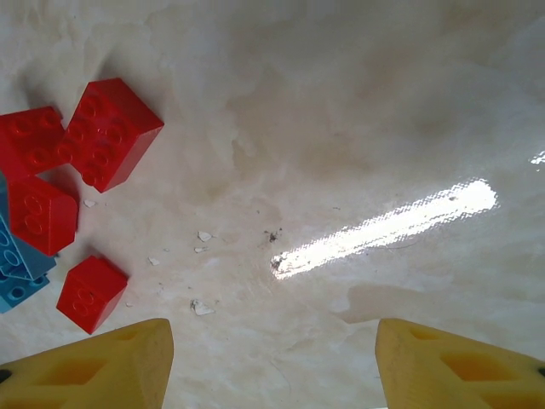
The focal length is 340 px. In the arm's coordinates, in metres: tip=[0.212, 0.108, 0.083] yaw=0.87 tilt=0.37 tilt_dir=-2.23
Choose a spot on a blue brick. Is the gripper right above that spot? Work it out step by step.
Blue brick: pixel (15, 290)
Spot straight below the gripper: (331, 215)
Error right in the picture ≈ -0.222 m
Error up in the picture ≈ -0.090 m
Picture right, in the arm's axes = (cos(yaw), sin(yaw)) = (cos(0.87), sin(0.87)) = (0.645, 0.764)
Picture up, in the arm's axes = (-sin(yaw), cos(yaw)) = (-0.764, 0.645)
Move = error right · picture right + error up · picture up = -0.222 · (0.645, 0.764) + (-0.090) · (-0.764, 0.645) = (-0.074, -0.228) m
Goal = tip + move = (0.212, 0.108) + (-0.074, -0.228) = (0.138, -0.120) m
Length of the move = √((-0.074)² + (-0.228)²) = 0.240 m
Lined up (within 0.02 m)? 0.240 ≥ 0.02, so no
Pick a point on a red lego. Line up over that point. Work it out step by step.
Red lego: pixel (112, 128)
Spot straight below the gripper: (331, 215)
Error right in the picture ≈ -0.097 m
Error up in the picture ≈ 0.039 m
Picture right, in the arm's axes = (cos(yaw), sin(yaw)) = (cos(0.87), sin(0.87)) = (0.645, 0.764)
Picture up, in the arm's axes = (-sin(yaw), cos(yaw)) = (-0.764, 0.645)
Move = error right · picture right + error up · picture up = -0.097 · (0.645, 0.764) + 0.039 · (-0.764, 0.645) = (-0.092, -0.049) m
Goal = tip + move = (0.212, 0.108) + (-0.092, -0.049) = (0.120, 0.059) m
Length of the move = √((-0.092)² + (-0.049)²) = 0.104 m
Lined up already (within 0.02 m)? 0.104 ≥ 0.02, so no
